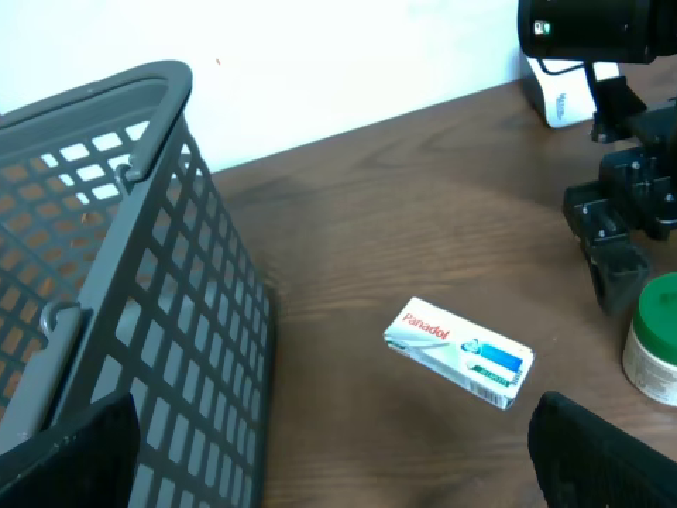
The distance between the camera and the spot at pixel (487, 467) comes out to 14.0 inches.
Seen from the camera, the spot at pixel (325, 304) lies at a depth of 20.1 inches.
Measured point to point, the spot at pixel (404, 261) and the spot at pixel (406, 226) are 2.1 inches apart.
